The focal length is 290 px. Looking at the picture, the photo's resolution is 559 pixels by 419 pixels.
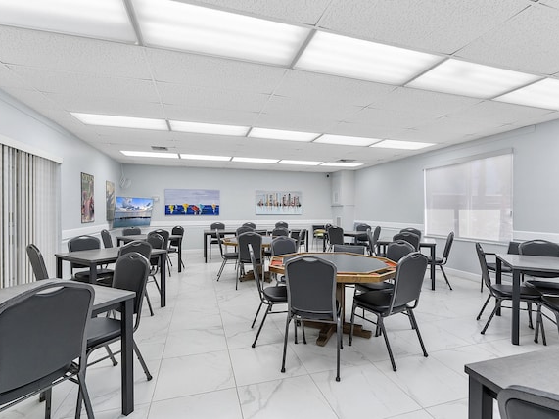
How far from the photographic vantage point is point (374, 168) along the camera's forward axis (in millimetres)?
8810

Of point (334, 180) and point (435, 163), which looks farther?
point (334, 180)

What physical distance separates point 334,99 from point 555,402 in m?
3.44

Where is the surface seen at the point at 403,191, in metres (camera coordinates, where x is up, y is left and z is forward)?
(0.47, -3.20, 7.51)

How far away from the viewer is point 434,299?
435cm

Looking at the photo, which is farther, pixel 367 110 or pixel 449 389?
pixel 367 110

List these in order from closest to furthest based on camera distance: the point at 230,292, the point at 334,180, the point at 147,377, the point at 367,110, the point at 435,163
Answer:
the point at 147,377, the point at 367,110, the point at 230,292, the point at 435,163, the point at 334,180

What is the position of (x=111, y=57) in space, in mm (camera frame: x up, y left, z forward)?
(1331, 1472, 2582)

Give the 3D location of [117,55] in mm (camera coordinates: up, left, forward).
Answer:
(1333, 1396, 2552)

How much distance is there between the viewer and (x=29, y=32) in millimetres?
2232

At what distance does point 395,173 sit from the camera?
782cm

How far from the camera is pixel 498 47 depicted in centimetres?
241

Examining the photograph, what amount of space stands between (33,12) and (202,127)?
113 inches

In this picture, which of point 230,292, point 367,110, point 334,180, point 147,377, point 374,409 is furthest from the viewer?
point 334,180

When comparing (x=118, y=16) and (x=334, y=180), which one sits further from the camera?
(x=334, y=180)

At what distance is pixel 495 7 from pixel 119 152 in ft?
23.3

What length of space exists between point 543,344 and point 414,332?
1.17 metres

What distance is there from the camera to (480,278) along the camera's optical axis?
530 cm

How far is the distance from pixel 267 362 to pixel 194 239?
7161 mm

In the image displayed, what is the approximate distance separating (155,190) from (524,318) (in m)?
8.83

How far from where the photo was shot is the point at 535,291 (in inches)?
121

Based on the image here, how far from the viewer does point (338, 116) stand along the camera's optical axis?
4.24m

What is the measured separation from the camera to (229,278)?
564 centimetres
